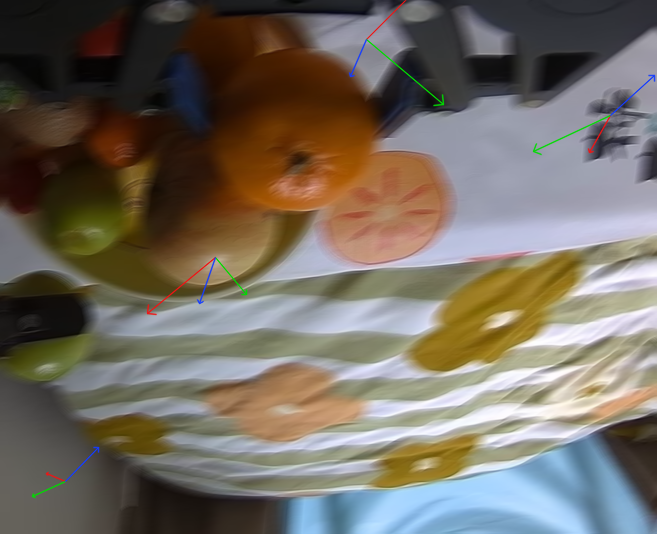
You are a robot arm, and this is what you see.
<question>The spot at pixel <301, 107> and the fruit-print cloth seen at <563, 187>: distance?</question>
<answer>Between the spot at pixel <301, 107> and the fruit-print cloth seen at <563, 187>, the distance is 0.217 m.</answer>
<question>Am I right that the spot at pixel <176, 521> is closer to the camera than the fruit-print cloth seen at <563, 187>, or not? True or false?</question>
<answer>false</answer>
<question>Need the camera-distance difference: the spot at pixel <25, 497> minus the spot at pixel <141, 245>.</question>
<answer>The range offset of the spot at pixel <25, 497> beyond the spot at pixel <141, 245> is 0.419 m.</answer>
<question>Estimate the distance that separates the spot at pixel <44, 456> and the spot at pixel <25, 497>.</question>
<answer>Between the spot at pixel <44, 456> and the spot at pixel <25, 497>, the distance is 0.134 m.</answer>
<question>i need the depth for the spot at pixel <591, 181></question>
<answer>The spot at pixel <591, 181> appears at a camera distance of 0.247 m.</answer>
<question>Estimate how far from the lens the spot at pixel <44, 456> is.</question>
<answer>The spot at pixel <44, 456> is at a depth of 0.781 m.</answer>
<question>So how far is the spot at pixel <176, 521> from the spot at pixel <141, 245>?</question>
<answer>Measured in 3D, the distance from the spot at pixel <176, 521> to the spot at pixel <141, 245> is 1.287 m.</answer>
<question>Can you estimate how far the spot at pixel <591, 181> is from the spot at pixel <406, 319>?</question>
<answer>In the real scene, the spot at pixel <406, 319> and the spot at pixel <591, 181> are separated by 0.360 m, point to point.</answer>
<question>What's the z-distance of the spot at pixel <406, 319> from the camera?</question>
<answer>Seen from the camera, the spot at pixel <406, 319> lies at a depth of 0.574 m.</answer>
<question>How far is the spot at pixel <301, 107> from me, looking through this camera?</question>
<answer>The spot at pixel <301, 107> appears at a camera distance of 0.115 m.</answer>
